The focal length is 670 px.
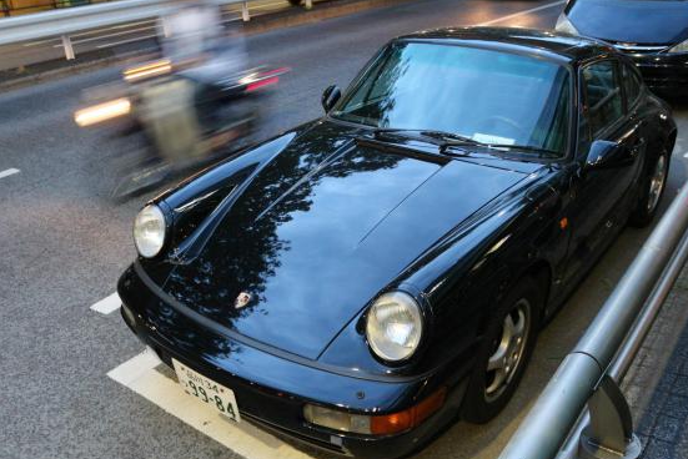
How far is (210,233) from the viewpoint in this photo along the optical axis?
10.4 ft

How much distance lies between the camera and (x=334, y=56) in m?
10.4

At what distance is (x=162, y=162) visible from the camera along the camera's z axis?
593cm

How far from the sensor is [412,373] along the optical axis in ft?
7.89

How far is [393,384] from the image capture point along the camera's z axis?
2.38m

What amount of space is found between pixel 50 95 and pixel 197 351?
7.36 metres

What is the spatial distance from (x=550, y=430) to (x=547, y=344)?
2.43m

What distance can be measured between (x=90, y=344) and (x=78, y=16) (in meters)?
8.02

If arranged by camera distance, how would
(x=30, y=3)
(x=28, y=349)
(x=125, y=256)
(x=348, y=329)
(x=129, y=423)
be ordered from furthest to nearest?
(x=30, y=3)
(x=125, y=256)
(x=28, y=349)
(x=129, y=423)
(x=348, y=329)

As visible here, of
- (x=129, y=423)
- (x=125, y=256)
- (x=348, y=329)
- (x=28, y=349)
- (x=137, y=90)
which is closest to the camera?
(x=348, y=329)

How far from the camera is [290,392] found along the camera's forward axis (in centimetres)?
242

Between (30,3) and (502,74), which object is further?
(30,3)

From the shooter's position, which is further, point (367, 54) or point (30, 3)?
point (30, 3)

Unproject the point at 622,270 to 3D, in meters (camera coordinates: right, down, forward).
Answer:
(1.82, 0.27, 4.37)

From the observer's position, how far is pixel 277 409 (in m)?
2.46

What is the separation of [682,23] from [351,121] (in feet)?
16.9

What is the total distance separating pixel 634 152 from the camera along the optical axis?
4.19 m

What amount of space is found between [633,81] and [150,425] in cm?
383

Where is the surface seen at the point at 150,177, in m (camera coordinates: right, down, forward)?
(-1.68, -0.45, 5.77)

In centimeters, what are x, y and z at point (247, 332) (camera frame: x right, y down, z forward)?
(-38, 41, 262)

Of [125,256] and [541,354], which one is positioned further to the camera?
[125,256]

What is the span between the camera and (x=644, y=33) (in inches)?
287

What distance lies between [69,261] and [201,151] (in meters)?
1.95
